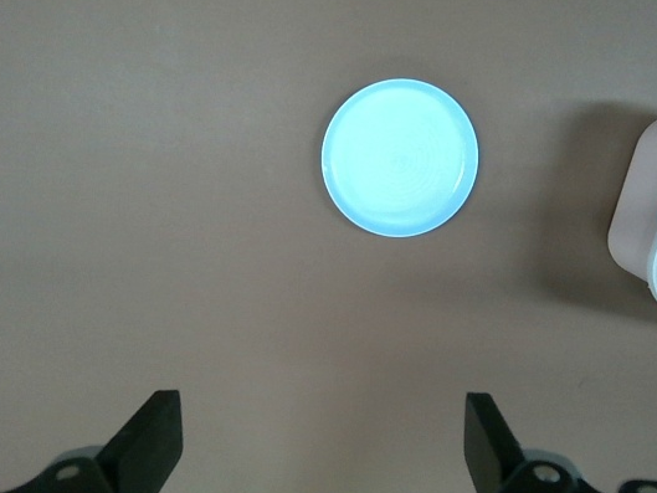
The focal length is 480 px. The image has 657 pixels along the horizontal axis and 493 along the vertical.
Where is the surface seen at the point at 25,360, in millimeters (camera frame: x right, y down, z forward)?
(-406, 153, 665)

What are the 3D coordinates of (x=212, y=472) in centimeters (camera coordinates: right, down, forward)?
(-16.1, 31.7, 68.6)

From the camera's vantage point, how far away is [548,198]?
587mm

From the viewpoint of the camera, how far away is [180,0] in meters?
0.56

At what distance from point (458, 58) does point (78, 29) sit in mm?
451

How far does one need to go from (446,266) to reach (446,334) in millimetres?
93

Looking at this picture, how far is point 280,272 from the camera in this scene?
2.044 ft

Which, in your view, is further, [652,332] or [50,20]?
[652,332]

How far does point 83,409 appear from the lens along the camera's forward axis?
0.68m

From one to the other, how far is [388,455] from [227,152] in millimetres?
461

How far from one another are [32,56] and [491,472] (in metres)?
0.67

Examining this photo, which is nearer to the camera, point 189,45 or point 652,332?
point 189,45

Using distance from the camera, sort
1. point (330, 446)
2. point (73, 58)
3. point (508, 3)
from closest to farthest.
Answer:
point (508, 3) → point (73, 58) → point (330, 446)

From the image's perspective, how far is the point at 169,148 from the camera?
0.60m

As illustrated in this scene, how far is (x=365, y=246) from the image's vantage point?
2.003 feet

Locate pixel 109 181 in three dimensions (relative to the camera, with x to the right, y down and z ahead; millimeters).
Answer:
(-272, -81, 610)

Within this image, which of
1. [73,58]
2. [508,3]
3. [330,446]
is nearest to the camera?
[508,3]

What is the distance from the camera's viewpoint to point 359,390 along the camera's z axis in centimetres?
65.1

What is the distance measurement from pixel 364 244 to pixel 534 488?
0.51 metres

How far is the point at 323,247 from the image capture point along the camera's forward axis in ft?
2.01

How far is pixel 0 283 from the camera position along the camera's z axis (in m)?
0.65

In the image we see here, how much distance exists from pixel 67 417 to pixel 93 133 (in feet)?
1.28
